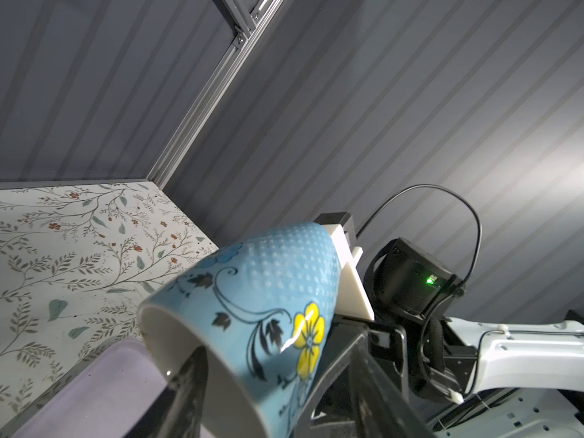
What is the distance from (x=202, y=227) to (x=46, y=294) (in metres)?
0.432

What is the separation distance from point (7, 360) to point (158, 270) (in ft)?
0.759

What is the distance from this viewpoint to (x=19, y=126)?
346 millimetres

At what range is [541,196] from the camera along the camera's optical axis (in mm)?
573

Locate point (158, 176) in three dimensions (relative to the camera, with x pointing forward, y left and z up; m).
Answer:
(0.692, 0.390, 0.114)

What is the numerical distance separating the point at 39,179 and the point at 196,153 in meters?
0.342

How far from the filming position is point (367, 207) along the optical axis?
63.6 cm

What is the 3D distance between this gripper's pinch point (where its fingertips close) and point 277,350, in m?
0.007

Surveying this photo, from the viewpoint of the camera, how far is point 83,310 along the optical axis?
31.5 centimetres

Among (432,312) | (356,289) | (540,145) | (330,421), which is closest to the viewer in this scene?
(330,421)

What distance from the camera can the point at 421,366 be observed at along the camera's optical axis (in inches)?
9.66

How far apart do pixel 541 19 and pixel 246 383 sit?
0.805 m

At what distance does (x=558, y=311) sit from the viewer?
23.74 inches

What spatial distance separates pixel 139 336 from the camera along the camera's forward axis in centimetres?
34.6

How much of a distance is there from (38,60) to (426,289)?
54.1cm

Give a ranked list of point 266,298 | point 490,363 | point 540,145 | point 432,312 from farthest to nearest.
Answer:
point 540,145, point 490,363, point 432,312, point 266,298

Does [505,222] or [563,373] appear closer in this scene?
[563,373]

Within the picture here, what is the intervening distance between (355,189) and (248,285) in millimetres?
570

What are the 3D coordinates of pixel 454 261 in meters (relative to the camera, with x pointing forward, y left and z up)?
(0.622, -0.394, -0.098)

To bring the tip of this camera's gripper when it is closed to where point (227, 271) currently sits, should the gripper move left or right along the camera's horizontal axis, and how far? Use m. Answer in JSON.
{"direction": "left", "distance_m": 0.021}

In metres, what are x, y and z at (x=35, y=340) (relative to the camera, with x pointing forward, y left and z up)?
(0.259, 0.289, -0.128)

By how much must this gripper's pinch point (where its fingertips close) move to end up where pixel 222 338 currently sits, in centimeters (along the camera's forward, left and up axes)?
(-1.2, 1.7, 1.3)

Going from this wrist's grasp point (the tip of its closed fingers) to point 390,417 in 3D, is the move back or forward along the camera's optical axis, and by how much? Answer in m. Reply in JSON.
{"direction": "back", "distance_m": 0.030}

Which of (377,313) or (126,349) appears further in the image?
(126,349)

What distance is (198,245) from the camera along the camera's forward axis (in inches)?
23.88

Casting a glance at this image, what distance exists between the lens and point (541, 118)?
0.551m

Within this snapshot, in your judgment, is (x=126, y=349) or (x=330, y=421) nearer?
(x=330, y=421)
